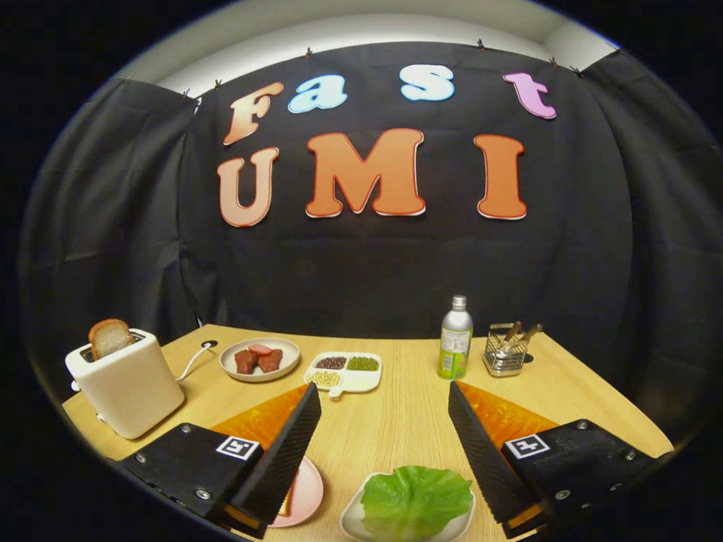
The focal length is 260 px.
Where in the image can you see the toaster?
(129,388)

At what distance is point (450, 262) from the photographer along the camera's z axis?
0.700m

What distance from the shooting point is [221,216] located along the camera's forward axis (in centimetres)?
90.2

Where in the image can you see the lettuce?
[415, 501]

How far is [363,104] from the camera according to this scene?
69.3 centimetres

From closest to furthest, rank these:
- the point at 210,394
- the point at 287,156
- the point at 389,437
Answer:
1. the point at 389,437
2. the point at 210,394
3. the point at 287,156

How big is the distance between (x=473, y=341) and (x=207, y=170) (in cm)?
125.3

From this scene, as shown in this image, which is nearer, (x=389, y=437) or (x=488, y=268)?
(x=389, y=437)

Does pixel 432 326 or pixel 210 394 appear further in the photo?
pixel 432 326

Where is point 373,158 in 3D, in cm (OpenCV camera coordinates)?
(3.0, -39.3, 71.2)

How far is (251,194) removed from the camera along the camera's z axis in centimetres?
85.0

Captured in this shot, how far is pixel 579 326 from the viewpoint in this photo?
0.600 meters

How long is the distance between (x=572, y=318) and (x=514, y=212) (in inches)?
17.39

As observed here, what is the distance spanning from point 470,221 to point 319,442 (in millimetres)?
698

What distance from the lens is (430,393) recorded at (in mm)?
395

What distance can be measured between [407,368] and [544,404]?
0.967 ft

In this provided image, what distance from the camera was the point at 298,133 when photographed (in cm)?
76.6

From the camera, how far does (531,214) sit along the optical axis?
2.031 ft

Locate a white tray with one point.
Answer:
(354, 522)

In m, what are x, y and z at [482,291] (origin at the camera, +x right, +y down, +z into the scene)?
(0.350, 0.066, 0.685)
